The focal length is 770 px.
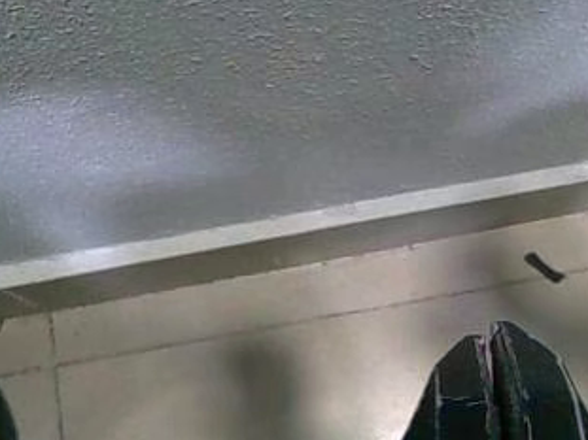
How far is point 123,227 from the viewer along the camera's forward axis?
1.970 ft

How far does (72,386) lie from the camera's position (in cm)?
72.3

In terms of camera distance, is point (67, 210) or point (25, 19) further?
point (67, 210)

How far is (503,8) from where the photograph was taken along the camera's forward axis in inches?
14.70

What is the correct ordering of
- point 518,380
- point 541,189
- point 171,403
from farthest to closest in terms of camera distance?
1. point 171,403
2. point 541,189
3. point 518,380

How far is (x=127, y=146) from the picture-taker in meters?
0.467

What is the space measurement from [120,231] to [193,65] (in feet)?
0.821

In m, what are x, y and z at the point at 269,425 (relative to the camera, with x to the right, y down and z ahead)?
(-0.022, 0.189, 0.702)

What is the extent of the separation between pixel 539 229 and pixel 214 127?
40.3 centimetres

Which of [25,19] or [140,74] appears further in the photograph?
[140,74]

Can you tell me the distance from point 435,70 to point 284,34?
0.100m

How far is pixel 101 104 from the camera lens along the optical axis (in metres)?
0.414

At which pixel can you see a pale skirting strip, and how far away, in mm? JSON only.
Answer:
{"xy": [407, 212], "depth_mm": 627}

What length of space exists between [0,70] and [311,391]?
0.432 meters

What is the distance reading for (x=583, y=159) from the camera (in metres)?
0.616

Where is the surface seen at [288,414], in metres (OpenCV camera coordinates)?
(-0.005, 0.179, 0.703)

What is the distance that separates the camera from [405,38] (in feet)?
1.281

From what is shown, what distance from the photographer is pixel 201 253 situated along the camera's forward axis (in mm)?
645
